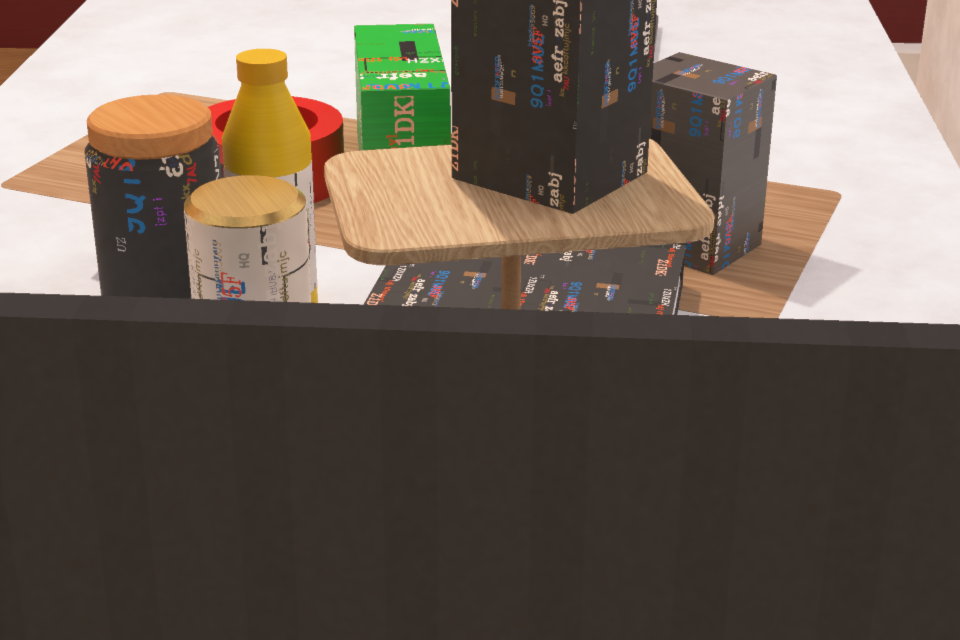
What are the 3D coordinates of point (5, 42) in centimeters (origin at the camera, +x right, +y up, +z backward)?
(-129.9, 75.9, -437.3)

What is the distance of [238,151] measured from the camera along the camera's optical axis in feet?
3.114

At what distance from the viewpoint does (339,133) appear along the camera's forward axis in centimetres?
117.3

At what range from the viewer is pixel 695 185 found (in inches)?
41.12

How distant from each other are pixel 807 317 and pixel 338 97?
0.526m

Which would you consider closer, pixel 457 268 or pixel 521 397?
pixel 521 397

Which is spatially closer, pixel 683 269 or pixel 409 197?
pixel 409 197

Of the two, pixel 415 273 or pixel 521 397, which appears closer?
pixel 521 397

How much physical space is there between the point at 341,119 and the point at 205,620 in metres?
0.596

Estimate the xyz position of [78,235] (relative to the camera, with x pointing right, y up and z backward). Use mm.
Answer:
(-280, 59, -1116)

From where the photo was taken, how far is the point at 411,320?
59.6cm

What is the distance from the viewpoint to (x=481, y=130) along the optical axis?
77.3cm

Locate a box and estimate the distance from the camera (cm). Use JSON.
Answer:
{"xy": [717, 147], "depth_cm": 102.3}

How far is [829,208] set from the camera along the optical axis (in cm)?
116.4

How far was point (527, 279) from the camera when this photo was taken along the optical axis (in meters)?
0.988

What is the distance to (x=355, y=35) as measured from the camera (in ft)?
4.035

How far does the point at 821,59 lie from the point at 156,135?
781mm
